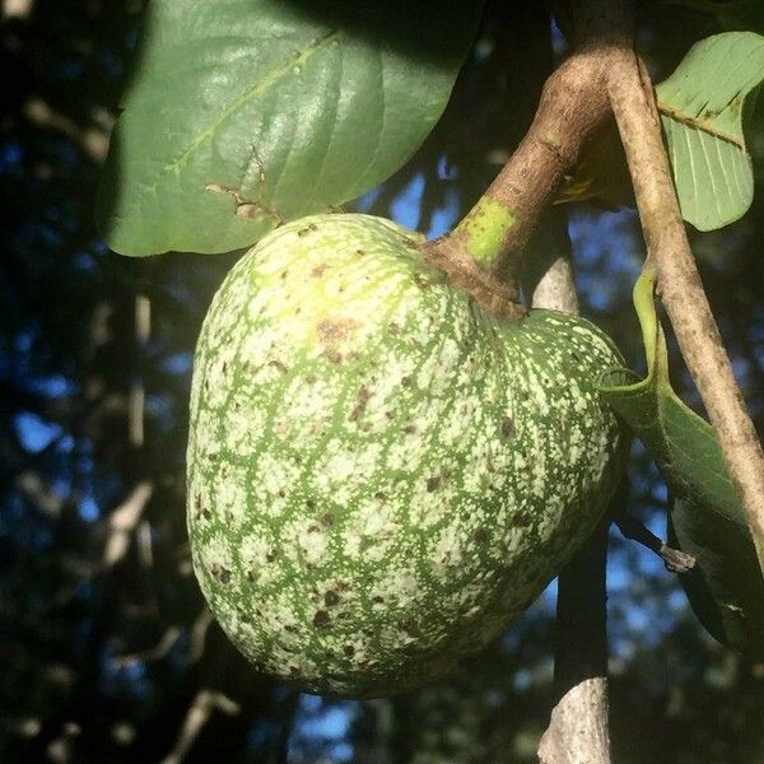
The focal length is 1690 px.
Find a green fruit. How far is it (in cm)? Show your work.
Pixel: (383, 456)
Opposite edges: (383, 223), (383, 693)
Span in the image = 693 - 223 = 470 px
Actual span ≈ 9.6 cm
Distance = focal length · actual span / span in the image = 1690 · 9.6 / 470 = 34.5 cm
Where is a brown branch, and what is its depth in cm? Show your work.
Pixel: (525, 185)
Opposite edges: (466, 289), (601, 50)
Span in the image = √((601 - 466)² + (289 - 50)²) = 274 px
Actual span ≈ 6.1 cm
Distance = focal length · actual span / span in the image = 1690 · 6.1 / 274 = 37.6 cm
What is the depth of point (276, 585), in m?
0.345
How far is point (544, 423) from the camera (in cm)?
34.8
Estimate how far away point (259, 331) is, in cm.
34.5
